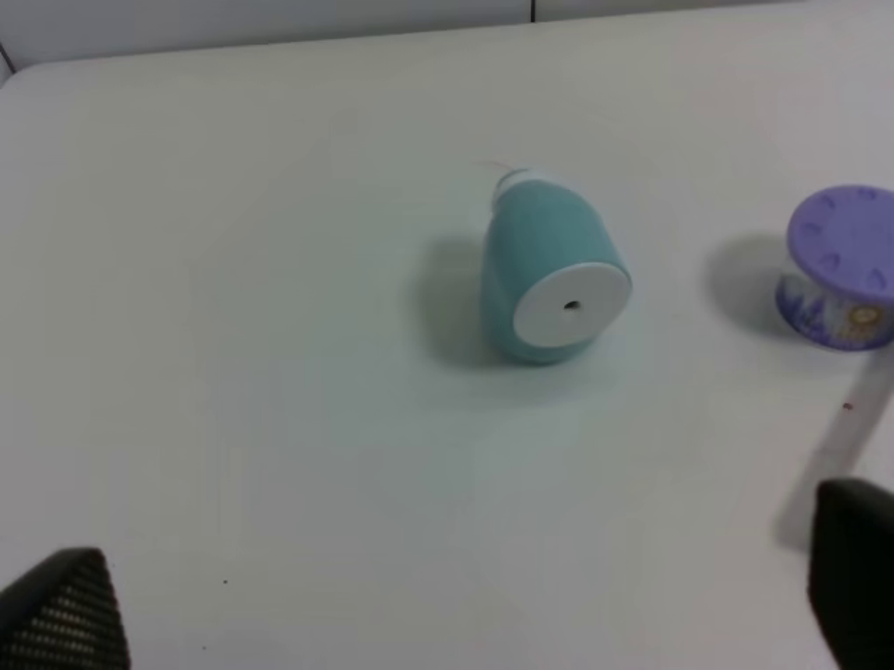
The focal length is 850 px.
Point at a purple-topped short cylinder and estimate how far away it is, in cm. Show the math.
Pixel: (836, 282)
Endpoints: (834, 187), (834, 348)
Apparent span = 348 - 187 = 161 px
Real span ≈ 8.2 cm
Distance from the camera = focal length * real span / apparent span = 850 * 8.2 / 161 = 43.3 cm
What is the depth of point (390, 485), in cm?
41.1
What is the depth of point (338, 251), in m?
0.52
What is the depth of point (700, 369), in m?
0.45
